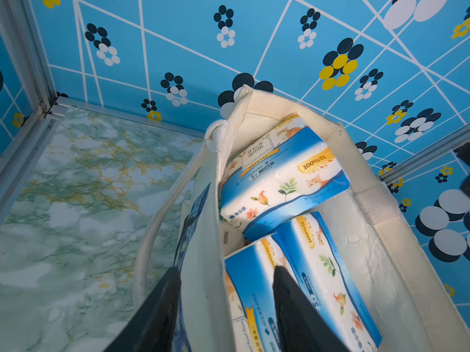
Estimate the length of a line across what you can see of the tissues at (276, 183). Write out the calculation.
Physical size ≈ 9.2 cm
Edges: (254, 143), (295, 215)
Apparent size = √((295 − 254)² + (215 − 143)²) = 83 px
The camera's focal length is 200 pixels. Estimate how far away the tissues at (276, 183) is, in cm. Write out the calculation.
Depth = focal length × physical size / apparent size = 200 × 9.2 / 83 = 22.2 cm
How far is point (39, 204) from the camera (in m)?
0.327
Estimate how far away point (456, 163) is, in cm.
68.2
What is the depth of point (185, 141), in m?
0.519
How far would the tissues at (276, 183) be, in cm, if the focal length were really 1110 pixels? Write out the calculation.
Depth = focal length × physical size / apparent size = 1110 × 9.2 / 83 = 123.0 cm
